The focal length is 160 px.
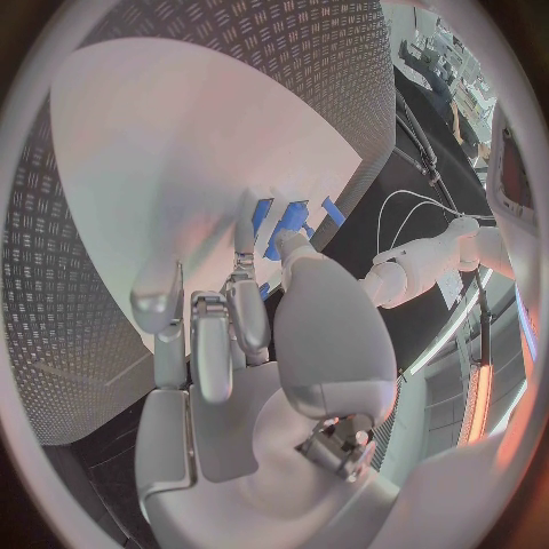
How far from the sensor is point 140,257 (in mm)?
80

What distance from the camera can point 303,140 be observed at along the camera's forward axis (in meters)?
0.113

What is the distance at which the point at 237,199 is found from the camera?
0.113m

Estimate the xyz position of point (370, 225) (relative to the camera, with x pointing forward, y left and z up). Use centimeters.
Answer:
(64.0, -48.4, 18.6)

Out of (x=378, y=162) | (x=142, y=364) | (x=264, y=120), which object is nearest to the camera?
(x=264, y=120)

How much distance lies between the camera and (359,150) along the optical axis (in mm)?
212

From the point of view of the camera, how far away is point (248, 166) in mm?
97

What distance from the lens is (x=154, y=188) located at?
0.203 feet

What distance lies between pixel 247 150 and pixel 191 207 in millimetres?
46

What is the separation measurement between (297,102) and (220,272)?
0.493 ft

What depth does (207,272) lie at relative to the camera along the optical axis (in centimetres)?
15.3

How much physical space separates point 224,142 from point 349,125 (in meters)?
0.166

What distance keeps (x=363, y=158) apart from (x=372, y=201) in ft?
1.474

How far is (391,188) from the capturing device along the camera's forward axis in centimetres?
51.9

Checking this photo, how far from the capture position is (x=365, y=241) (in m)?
0.682

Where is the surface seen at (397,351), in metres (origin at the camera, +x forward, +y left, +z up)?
(0.818, -0.902, -0.437)

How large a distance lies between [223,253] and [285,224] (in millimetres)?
64

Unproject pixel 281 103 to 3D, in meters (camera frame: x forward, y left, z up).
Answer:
(0.075, -0.008, 0.087)

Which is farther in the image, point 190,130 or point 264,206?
point 264,206

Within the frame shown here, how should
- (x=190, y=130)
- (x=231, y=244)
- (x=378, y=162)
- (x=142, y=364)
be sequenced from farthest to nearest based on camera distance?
1. (x=378, y=162)
2. (x=142, y=364)
3. (x=231, y=244)
4. (x=190, y=130)

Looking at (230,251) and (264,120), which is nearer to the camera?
(264,120)

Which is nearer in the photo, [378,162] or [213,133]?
[213,133]
